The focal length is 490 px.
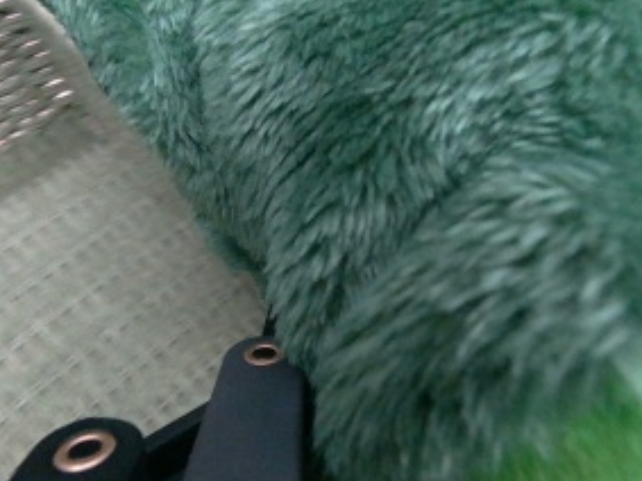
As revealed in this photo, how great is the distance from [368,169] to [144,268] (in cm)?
24.2

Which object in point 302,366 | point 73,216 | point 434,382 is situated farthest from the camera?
point 73,216

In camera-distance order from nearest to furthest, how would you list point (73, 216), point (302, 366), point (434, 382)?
point (434, 382)
point (302, 366)
point (73, 216)

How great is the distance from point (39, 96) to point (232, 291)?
0.164 m

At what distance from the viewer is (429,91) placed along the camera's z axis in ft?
0.242

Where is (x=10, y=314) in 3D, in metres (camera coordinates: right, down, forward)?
(-0.169, 0.040, 0.276)

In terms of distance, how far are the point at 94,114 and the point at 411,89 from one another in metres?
0.302

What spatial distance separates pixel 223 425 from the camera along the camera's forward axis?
2.70 inches

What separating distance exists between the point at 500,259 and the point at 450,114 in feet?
0.078

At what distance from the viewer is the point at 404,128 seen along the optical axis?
74 mm

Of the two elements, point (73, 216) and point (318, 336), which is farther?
point (73, 216)

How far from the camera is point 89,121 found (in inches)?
12.82

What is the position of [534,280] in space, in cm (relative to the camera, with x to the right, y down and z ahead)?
(2.6, 0.5, 5.9)

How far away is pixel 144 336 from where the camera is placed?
27.5cm

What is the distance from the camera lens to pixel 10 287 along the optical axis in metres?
0.282

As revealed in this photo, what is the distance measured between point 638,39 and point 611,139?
0.017m

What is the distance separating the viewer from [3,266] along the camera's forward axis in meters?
0.286

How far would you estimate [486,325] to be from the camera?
59 mm

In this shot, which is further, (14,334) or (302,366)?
(14,334)

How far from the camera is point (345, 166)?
0.257 ft

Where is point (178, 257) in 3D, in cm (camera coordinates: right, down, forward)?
(-8.3, 1.0, 29.4)

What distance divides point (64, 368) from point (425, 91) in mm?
261
